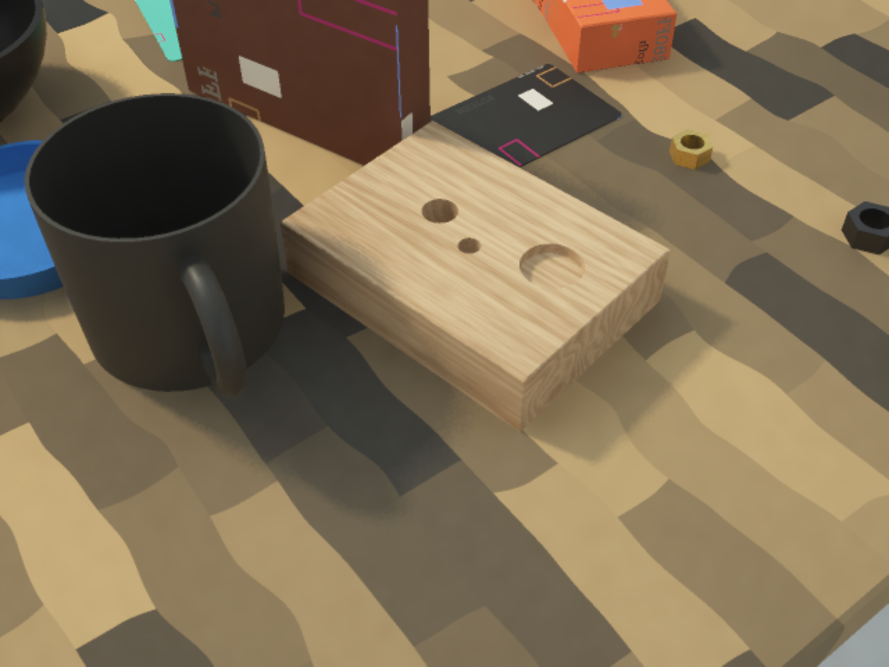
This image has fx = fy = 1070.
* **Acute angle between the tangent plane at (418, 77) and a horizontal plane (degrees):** 90 degrees
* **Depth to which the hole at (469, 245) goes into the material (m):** 0.006 meters
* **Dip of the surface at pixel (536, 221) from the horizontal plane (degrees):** 0 degrees
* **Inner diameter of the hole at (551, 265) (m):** 0.024 meters
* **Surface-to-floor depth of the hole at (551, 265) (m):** 0.005 meters
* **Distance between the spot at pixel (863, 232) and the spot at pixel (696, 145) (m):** 0.086 meters
